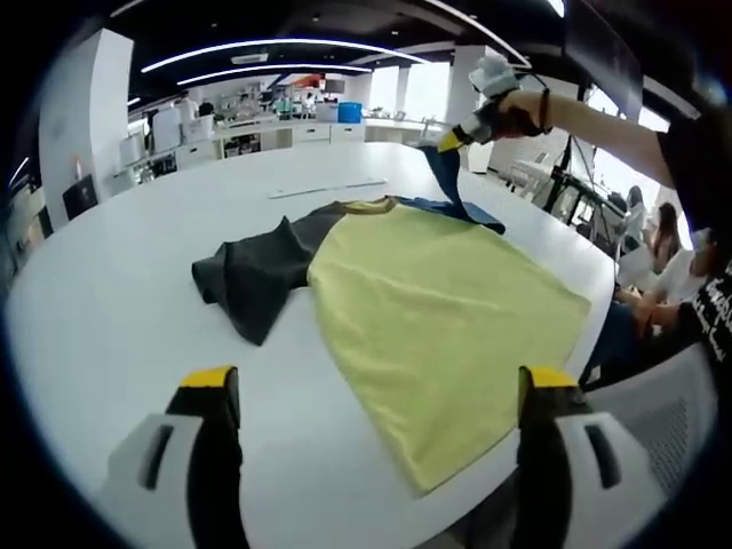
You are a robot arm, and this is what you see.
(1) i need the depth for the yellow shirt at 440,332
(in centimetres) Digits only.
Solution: 23.5
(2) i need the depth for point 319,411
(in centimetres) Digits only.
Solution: 16.2
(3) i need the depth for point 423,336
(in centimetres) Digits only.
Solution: 22.9
